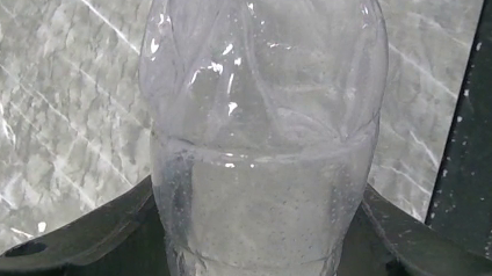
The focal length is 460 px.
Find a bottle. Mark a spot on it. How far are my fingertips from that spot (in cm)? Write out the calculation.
Where the fingertips would meet: pixel (264, 169), depth: about 14.9 cm
Bottle: pixel (265, 57), depth: about 8.0 cm
Ahead = object depth - fingertip depth = 8.0 - 14.9 = -6.9 cm
Right of the fingertips: about 0.3 cm
Down from the fingertips: about -2.8 cm
Distance = sqrt(ahead^2 + right^2 + down^2) = sqrt((-6.9)^2 + 0.3^2 + (-2.8)^2) = 7.5 cm
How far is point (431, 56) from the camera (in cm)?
34.1
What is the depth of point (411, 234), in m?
0.086
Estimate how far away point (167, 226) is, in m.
0.096
